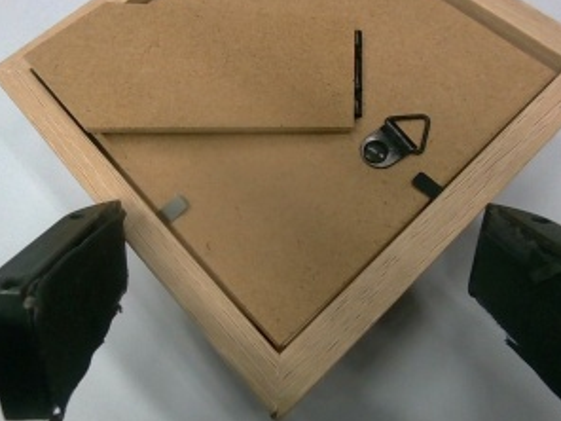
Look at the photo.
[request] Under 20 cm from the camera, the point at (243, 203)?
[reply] yes
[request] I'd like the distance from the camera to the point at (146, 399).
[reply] ~12.0 cm
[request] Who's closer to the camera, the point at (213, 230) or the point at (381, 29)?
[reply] the point at (213, 230)
